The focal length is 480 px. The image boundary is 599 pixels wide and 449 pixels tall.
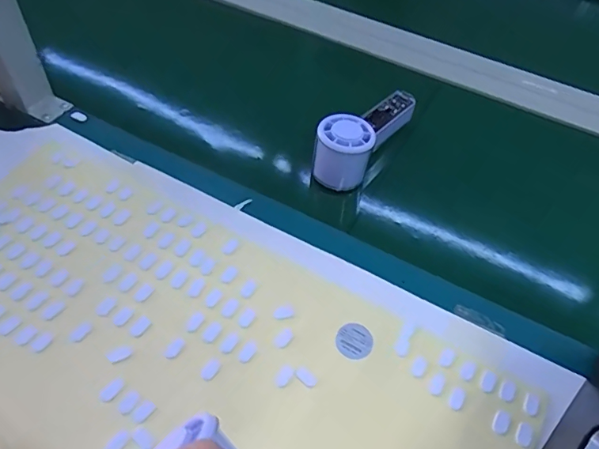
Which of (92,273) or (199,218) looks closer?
(92,273)

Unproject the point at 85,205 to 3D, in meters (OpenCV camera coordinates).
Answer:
(-0.204, -0.018, 0.461)

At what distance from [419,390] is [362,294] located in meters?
0.091

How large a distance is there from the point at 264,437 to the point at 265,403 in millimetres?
24

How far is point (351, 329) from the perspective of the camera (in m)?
0.398

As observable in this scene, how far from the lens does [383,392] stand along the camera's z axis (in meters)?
0.370

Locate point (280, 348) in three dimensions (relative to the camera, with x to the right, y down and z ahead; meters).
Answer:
(-0.015, 0.098, 0.384)

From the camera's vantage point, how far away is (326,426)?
0.352 metres

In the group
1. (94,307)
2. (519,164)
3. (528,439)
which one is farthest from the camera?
(519,164)

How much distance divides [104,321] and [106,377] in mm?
48

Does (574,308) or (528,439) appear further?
(574,308)

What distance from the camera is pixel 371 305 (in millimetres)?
414

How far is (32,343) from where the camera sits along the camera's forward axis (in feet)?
1.224

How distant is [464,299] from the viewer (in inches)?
16.61

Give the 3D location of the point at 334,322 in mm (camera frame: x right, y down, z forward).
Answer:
(29, 81, 400)

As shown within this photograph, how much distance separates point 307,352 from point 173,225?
17.4 centimetres

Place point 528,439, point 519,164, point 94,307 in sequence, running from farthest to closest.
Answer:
point 519,164, point 94,307, point 528,439

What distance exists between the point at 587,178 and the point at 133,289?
28.08 inches

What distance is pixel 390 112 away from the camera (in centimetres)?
53.7

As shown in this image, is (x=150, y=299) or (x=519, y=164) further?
(x=519, y=164)

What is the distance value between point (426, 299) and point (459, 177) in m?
0.391

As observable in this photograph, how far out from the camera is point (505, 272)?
458 millimetres

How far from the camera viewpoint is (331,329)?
0.396 meters
